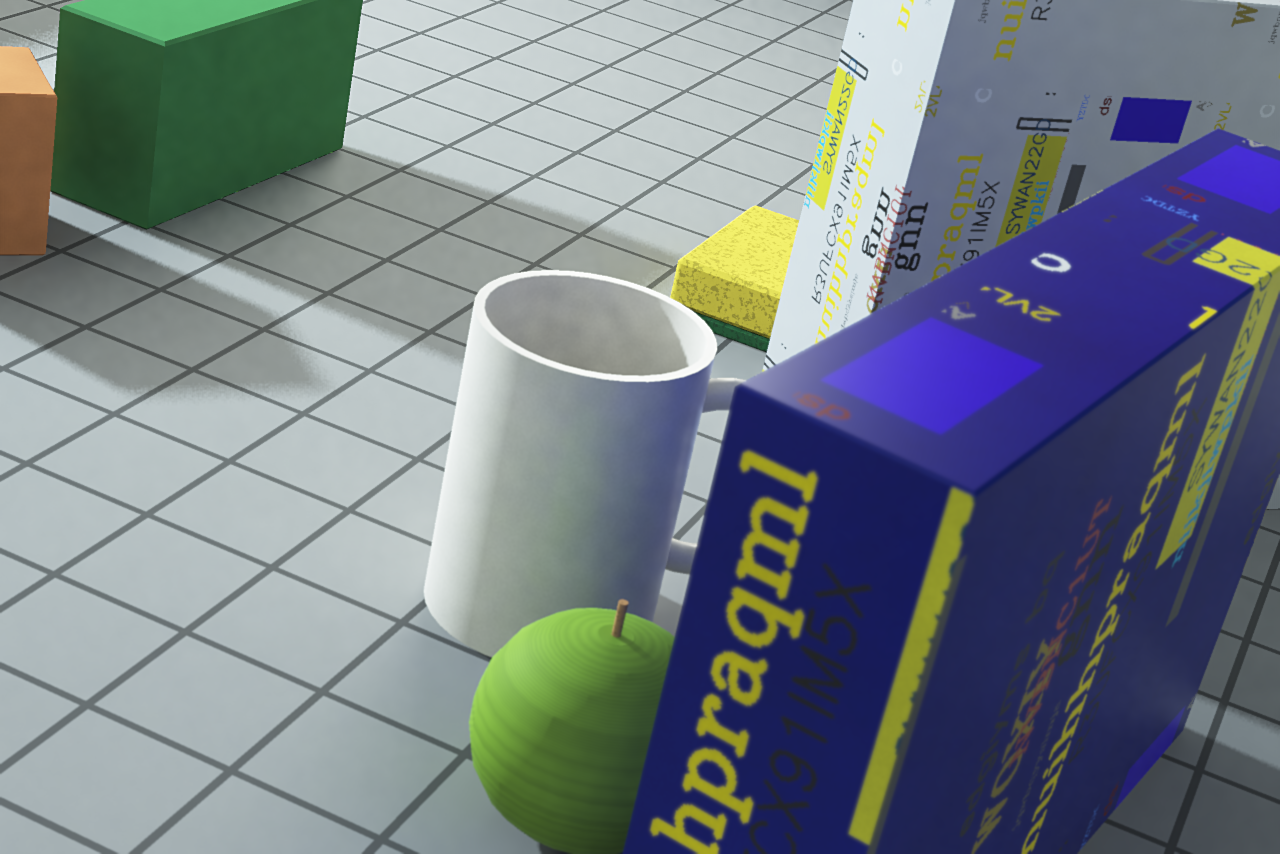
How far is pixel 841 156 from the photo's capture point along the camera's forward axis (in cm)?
73.4

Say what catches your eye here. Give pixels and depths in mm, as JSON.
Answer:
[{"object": "block", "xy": [195, 98], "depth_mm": 869}]

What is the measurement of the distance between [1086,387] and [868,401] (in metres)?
0.054

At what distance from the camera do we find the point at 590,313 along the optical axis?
670mm

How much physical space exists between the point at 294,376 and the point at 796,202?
34.6 cm

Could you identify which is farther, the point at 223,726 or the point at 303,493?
the point at 303,493

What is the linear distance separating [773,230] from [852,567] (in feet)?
1.782

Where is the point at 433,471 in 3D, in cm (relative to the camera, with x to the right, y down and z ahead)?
(-7.1, 1.5, 74.3)

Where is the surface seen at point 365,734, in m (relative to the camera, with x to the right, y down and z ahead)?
(-0.077, 0.086, 0.602)

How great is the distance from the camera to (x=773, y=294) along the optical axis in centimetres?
87.5

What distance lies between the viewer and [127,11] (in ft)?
2.822

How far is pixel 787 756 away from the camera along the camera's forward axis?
42.5 cm

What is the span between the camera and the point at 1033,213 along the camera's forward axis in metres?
0.725

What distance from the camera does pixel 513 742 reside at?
546 millimetres

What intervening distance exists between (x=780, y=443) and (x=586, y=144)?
2.227ft

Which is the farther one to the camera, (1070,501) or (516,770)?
(516,770)

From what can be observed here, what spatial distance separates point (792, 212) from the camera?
1037mm

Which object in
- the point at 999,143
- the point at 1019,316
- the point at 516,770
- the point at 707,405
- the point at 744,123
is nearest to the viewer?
the point at 1019,316
